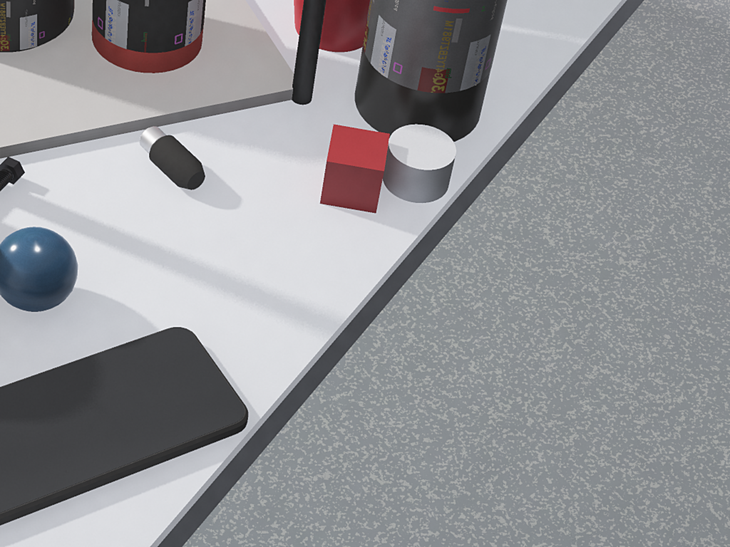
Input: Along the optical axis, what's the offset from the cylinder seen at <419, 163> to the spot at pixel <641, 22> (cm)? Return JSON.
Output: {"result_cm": 130.2}
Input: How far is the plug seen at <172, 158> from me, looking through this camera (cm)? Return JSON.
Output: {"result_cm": 97.1}
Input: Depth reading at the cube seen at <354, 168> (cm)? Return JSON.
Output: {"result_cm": 96.5}
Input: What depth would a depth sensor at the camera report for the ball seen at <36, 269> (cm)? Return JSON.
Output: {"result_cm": 87.1}
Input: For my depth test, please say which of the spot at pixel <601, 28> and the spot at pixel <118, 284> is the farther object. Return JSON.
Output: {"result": "spot at pixel <601, 28>"}
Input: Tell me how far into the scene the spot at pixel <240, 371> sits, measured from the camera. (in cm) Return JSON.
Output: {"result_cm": 89.1}
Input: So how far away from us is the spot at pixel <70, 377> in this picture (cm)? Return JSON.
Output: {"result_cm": 86.3}
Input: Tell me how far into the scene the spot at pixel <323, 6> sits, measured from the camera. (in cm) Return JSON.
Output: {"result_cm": 99.6}
